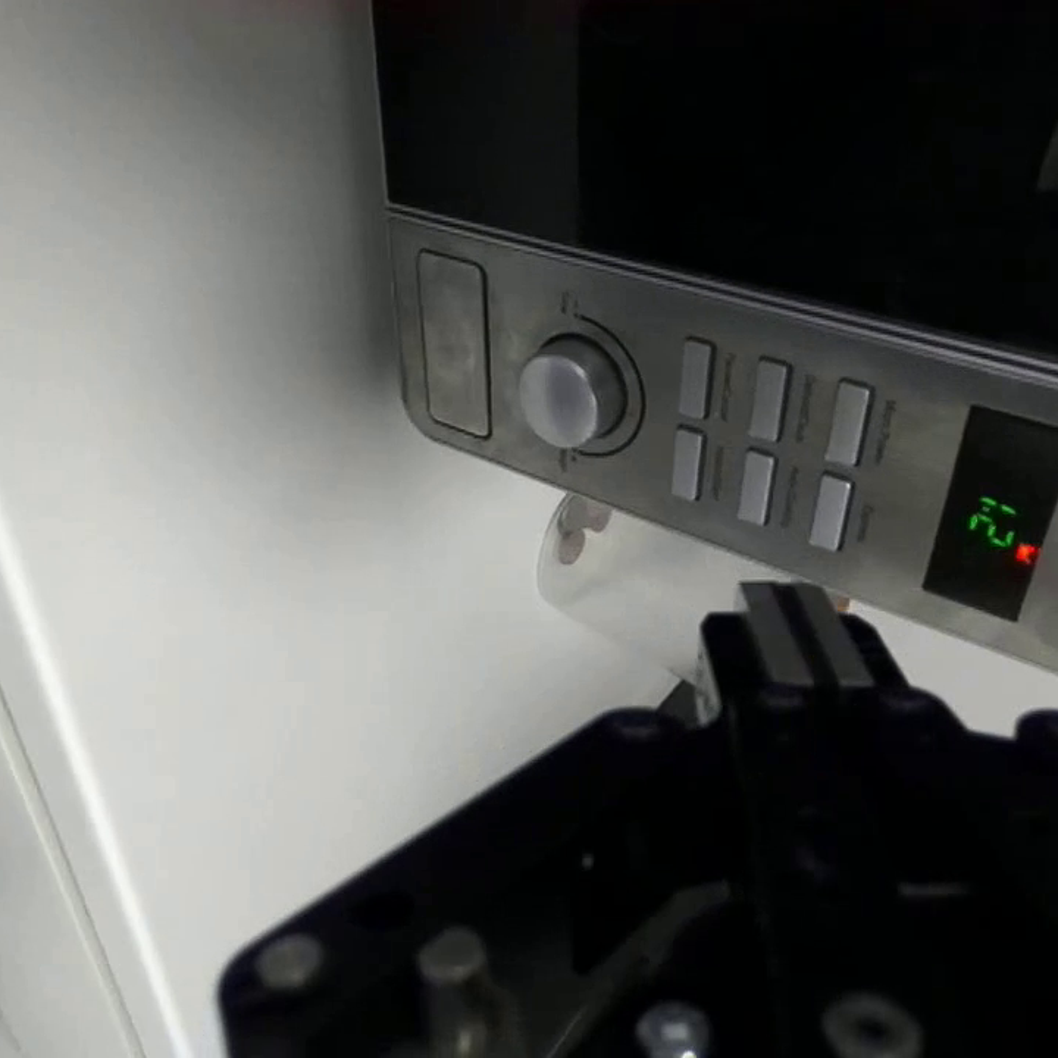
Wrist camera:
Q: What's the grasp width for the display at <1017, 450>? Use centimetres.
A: 2.3
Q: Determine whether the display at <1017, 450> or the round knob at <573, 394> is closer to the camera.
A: display
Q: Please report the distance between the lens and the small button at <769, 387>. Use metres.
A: 0.262
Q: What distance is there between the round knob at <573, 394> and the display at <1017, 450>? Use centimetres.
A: 11.4
